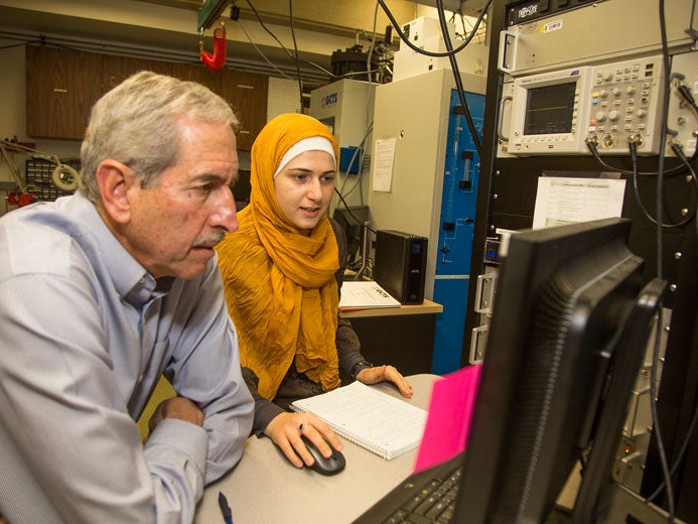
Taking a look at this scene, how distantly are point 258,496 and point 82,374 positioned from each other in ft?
1.08

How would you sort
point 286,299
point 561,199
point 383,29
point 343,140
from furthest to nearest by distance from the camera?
point 383,29, point 343,140, point 286,299, point 561,199

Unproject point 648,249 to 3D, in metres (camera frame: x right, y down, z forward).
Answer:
(0.59, -0.03, 0.98)

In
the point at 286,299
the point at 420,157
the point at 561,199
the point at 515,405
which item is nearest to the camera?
the point at 515,405

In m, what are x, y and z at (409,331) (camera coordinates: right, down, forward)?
(0.27, 0.31, 2.19)

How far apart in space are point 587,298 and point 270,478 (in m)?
0.60

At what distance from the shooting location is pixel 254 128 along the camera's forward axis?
4.32 m

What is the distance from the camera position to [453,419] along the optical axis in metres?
0.45

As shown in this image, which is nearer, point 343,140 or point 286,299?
point 286,299

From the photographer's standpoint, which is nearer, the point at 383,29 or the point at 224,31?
the point at 224,31

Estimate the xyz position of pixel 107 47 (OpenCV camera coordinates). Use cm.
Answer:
(-199, -176, 398)

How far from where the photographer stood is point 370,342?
83.8 inches

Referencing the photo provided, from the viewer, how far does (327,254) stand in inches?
60.4

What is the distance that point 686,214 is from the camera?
92 cm

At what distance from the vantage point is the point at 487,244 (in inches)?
53.3

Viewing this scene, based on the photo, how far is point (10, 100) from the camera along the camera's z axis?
3874mm

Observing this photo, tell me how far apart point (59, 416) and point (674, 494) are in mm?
1044

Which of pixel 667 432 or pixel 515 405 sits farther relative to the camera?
pixel 667 432

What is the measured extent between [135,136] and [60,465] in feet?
1.43

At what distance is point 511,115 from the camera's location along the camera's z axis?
1.27m

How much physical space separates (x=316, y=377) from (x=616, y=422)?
99 centimetres

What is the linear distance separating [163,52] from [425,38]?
2716mm

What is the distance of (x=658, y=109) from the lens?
0.95m
